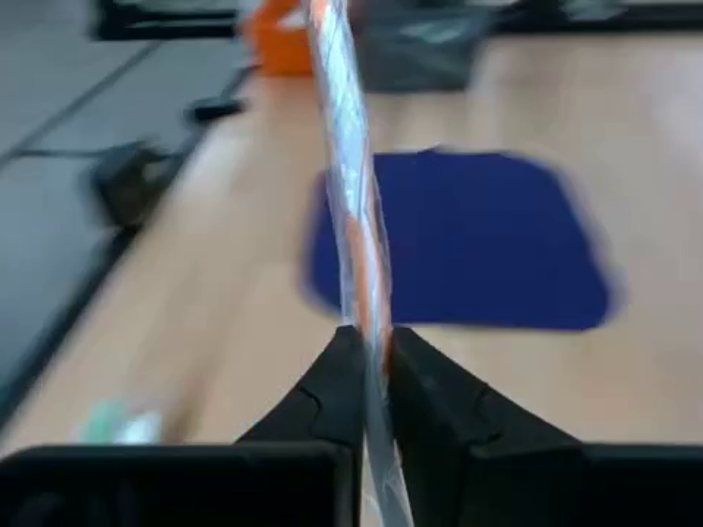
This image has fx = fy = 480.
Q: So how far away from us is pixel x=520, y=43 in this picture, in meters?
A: 0.596 meters
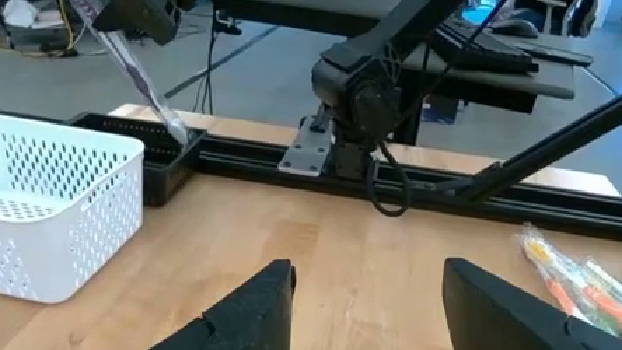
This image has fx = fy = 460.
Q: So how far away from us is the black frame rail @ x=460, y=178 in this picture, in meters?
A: 0.513 meters
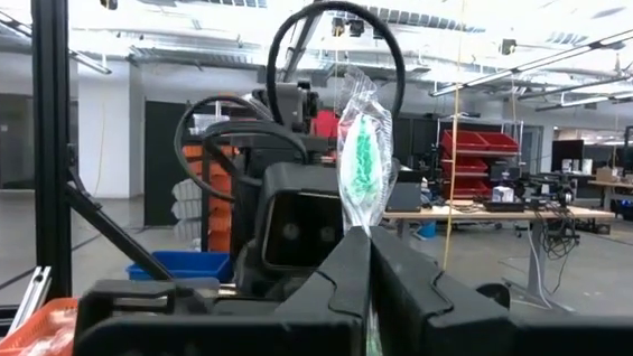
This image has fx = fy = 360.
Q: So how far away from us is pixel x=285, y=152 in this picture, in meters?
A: 0.232 meters
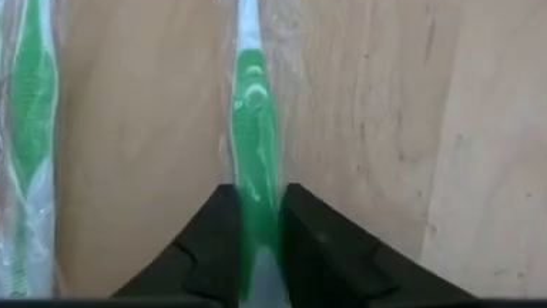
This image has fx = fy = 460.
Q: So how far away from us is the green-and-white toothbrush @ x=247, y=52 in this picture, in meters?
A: 0.103 meters
